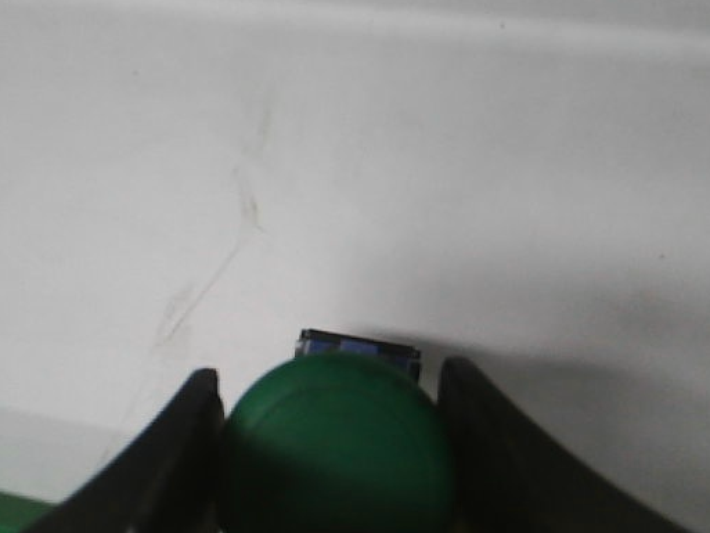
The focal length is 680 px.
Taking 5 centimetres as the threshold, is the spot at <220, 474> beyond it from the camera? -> Yes.
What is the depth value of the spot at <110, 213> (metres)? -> 0.217 metres.
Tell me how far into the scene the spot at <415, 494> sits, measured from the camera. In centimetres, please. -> 9.2 centimetres.
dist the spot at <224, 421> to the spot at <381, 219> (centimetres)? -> 11.5 centimetres.
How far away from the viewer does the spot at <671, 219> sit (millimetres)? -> 201 millimetres.
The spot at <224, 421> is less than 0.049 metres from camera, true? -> No.
